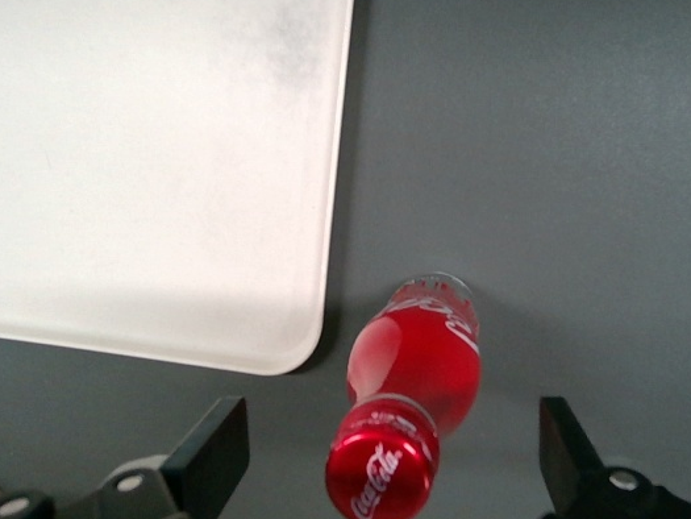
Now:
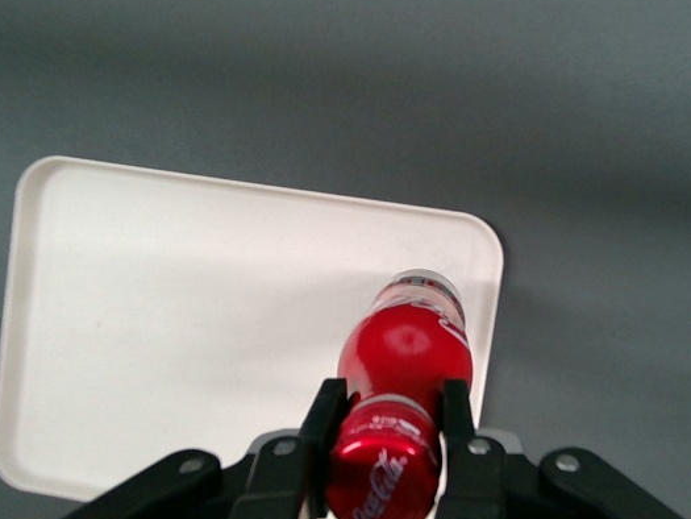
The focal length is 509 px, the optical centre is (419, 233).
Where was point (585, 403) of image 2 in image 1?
[463, 158]
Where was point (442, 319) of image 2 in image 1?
moved
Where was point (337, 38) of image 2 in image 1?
out of view
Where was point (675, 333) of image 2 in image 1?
[573, 62]
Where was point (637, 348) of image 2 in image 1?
[525, 83]
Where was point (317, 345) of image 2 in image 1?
[135, 107]
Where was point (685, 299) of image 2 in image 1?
[582, 17]
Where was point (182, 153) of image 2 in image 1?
out of view
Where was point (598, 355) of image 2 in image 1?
[476, 95]
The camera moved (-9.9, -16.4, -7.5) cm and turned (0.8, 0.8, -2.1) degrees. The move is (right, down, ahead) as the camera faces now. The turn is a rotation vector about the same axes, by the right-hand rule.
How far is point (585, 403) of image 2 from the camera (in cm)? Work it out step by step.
Same point in image 1: (463, 158)
Lens distortion: small
Corrected for the turn = (463, 158) rotated by (-0.8, -0.8, 2.1) degrees = (458, 167)
Parallax in y = 167 - 403 = -236 px
Pixels from centre = 167 - 233 = -66 px
Depth = (focal length × move down - pixels from centre × move ahead) / parallax = (509 × (-16.4) - (-66) × (-7.5)) / (-236) = (-8347.6 - 495) / (-236) = -8842.6 / (-236) = 37.5 cm
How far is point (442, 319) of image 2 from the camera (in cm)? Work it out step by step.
Same point in image 1: it moved, so can't triangulate
Estimated depth ≈ 18.9 cm
